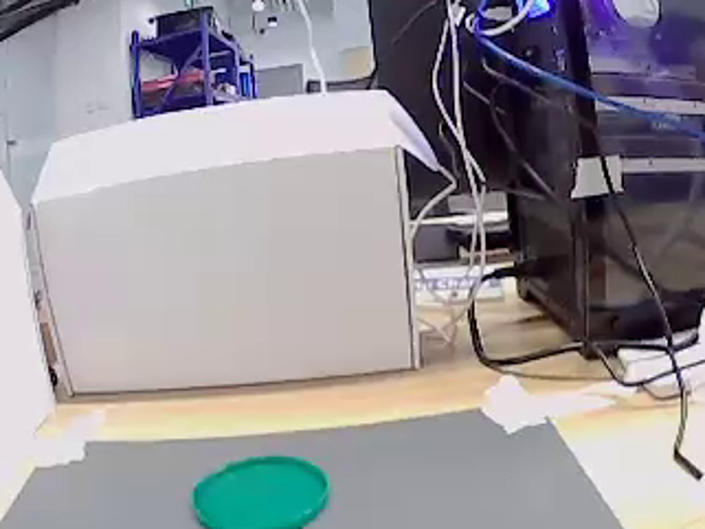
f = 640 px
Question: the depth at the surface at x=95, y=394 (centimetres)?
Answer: 54.8 centimetres

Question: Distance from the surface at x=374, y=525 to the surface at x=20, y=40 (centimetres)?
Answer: 482.7 centimetres

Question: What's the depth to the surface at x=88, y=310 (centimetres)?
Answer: 51.7 centimetres

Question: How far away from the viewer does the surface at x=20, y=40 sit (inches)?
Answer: 149.1 inches

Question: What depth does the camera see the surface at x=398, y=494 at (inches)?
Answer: 13.8 inches

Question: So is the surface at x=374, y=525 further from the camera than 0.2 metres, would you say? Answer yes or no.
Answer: yes

